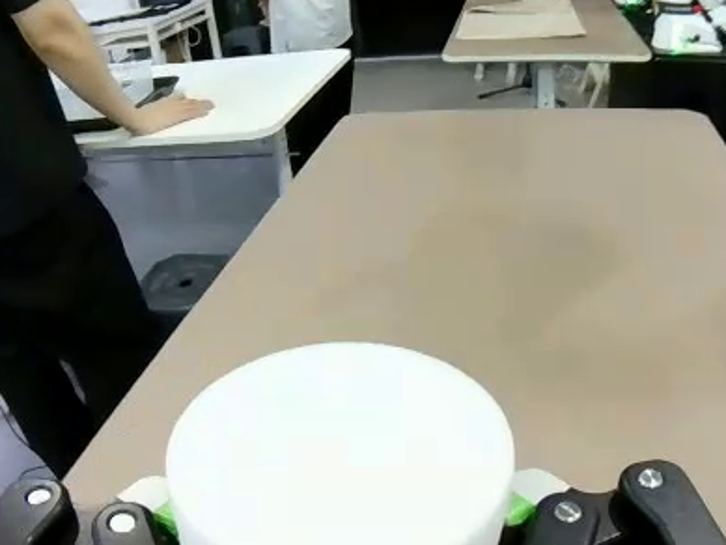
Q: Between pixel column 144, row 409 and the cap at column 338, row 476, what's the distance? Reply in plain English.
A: The distance is about 0.460 m.
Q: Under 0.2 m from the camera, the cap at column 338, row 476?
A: yes
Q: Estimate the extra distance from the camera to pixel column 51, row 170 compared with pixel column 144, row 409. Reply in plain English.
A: 0.481 m.
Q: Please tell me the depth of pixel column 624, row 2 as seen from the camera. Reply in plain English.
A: Depth: 2.340 m.
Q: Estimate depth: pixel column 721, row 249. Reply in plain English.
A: Its depth is about 0.630 m.
